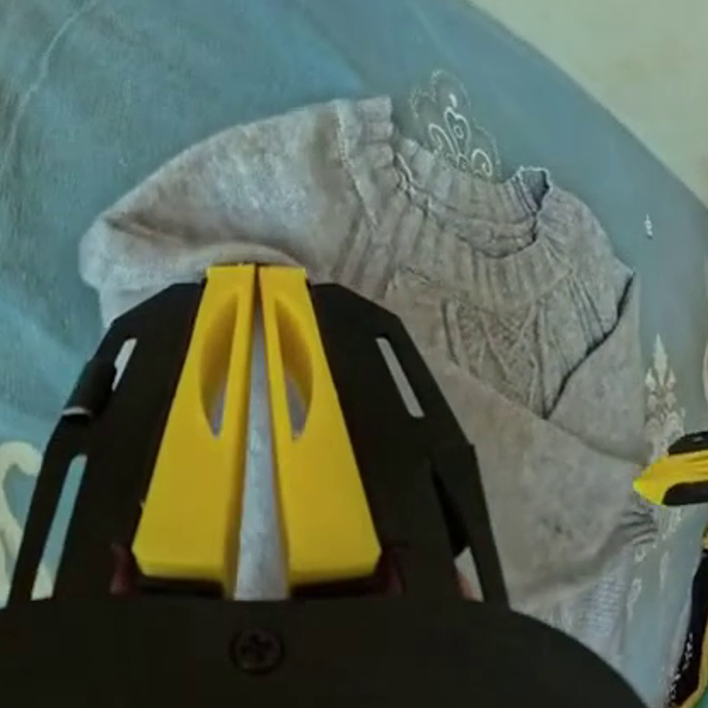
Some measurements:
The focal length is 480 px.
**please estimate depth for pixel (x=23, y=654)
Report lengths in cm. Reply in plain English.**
The distance between the lens and pixel (x=23, y=654) is 4.3 centimetres.

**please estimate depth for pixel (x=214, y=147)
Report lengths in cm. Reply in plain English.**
The distance between the lens and pixel (x=214, y=147) is 17.9 centimetres.

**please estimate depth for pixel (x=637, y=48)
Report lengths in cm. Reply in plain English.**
The distance between the lens and pixel (x=637, y=48) is 40.9 centimetres.

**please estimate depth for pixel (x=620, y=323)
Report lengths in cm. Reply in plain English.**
The distance between the lens and pixel (x=620, y=323) is 39.3 centimetres.

